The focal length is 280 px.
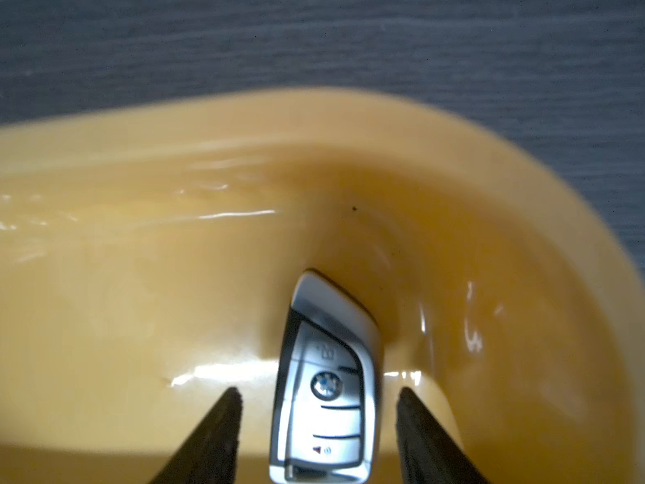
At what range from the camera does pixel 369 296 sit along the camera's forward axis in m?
0.099

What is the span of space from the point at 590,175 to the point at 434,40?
0.064 meters

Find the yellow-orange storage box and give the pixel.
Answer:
(158,164)

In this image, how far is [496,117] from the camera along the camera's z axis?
8.7 centimetres

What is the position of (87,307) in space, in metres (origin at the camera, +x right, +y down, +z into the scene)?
(-0.096, 0.025, 0.114)

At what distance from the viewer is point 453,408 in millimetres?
102

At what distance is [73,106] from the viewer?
0.102 metres

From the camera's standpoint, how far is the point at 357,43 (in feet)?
0.286

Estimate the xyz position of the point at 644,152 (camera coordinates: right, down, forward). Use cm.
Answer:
(10.0, -2.6, 8.4)

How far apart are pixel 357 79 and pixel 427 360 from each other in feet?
0.309

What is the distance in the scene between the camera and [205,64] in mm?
94

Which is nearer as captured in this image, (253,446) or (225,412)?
(225,412)

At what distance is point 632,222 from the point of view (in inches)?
3.46

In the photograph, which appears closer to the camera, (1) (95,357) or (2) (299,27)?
(2) (299,27)

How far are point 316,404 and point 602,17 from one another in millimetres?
139

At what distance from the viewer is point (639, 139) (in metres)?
0.083

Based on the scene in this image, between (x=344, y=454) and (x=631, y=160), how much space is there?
0.417 feet
